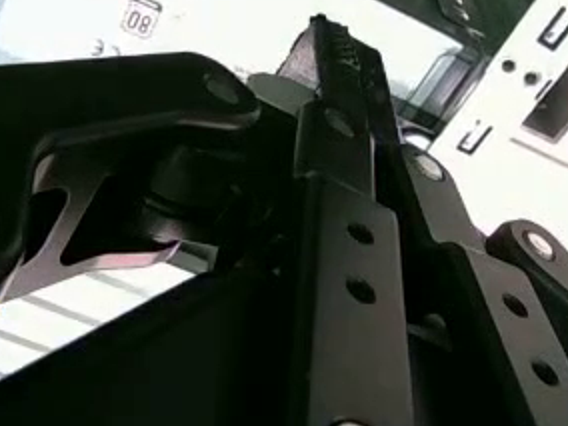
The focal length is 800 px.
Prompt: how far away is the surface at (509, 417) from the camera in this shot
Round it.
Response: The depth at the surface at (509, 417) is 0.08 meters.

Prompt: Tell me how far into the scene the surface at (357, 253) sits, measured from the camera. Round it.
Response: From the lens, the surface at (357, 253) is about 0.09 meters away.

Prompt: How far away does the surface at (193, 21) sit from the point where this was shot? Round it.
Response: The distance from the camera to the surface at (193, 21) is 0.21 meters.

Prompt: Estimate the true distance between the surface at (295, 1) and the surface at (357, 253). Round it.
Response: The surface at (295, 1) and the surface at (357, 253) sit about 0.13 meters from each other.

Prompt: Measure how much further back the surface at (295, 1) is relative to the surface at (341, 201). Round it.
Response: The extra depth of the surface at (295, 1) over the surface at (341, 201) is 0.11 meters.

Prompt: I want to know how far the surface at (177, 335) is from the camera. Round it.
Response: From the look of it, the surface at (177, 335) is 0.08 meters from the camera.

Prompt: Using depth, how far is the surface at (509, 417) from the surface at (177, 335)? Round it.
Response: The real-world distance between the surface at (509, 417) and the surface at (177, 335) is approximately 0.03 meters.

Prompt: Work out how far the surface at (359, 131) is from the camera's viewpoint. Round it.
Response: The surface at (359, 131) is at a depth of 0.13 meters.

